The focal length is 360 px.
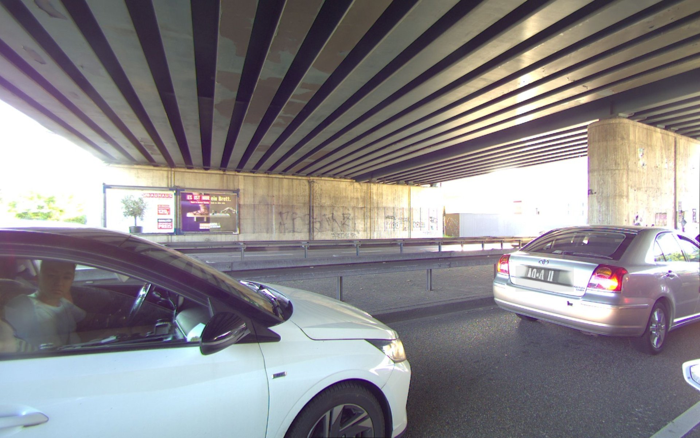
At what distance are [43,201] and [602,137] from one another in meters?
54.0

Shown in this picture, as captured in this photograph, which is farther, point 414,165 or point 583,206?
point 414,165

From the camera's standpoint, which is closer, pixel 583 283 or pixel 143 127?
pixel 583 283

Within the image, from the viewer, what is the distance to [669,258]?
4.63m

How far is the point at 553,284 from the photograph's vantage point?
4.30 metres

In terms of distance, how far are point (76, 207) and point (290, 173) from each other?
34553 millimetres

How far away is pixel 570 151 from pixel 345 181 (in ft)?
51.5

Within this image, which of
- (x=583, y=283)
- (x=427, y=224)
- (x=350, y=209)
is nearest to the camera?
(x=583, y=283)

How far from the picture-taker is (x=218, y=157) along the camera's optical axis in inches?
978

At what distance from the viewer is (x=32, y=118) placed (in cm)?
1322

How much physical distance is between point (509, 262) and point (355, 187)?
25.1 metres

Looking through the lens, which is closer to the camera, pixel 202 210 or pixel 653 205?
pixel 653 205

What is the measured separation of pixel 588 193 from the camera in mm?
12657

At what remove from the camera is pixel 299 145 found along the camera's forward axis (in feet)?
60.0

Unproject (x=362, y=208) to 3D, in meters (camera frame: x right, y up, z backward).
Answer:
(0.79, 1.02, -30.02)

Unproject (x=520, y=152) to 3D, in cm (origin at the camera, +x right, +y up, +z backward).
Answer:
(996, 393, -2134)

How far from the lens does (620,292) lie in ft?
13.0

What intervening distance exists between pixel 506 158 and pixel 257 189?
55.0 feet

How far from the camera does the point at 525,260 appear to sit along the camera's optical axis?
463 centimetres

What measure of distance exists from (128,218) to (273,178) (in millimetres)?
9389

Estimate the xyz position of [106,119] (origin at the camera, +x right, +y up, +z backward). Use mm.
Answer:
(-9170, 3654, -13374)

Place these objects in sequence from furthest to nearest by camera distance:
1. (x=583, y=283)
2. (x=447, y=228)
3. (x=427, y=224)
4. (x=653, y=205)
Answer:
(x=447, y=228) > (x=427, y=224) > (x=653, y=205) > (x=583, y=283)

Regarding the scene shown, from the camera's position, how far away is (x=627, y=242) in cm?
433
